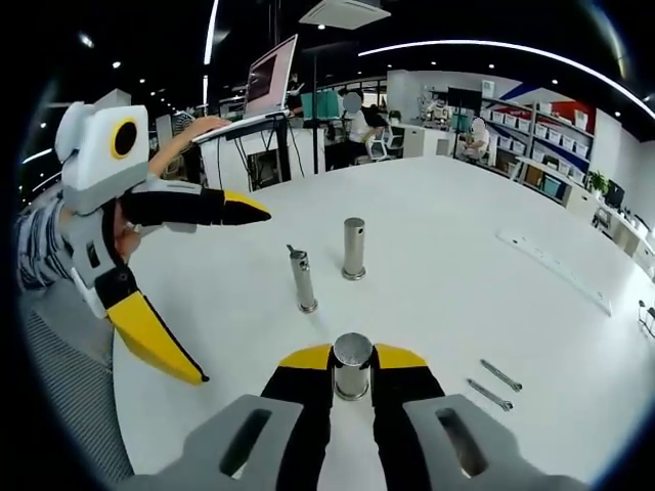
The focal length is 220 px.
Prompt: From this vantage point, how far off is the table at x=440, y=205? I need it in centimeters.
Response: 39.4

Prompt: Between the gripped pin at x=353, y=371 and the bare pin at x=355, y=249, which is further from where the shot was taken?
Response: bare pin

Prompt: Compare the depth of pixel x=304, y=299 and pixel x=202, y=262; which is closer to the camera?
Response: pixel x=304, y=299

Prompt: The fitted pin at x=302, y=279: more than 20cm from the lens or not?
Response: no

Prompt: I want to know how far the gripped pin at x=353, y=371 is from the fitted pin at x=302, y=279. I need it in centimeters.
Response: 9.1

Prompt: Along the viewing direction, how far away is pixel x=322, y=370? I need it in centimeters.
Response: 8.1

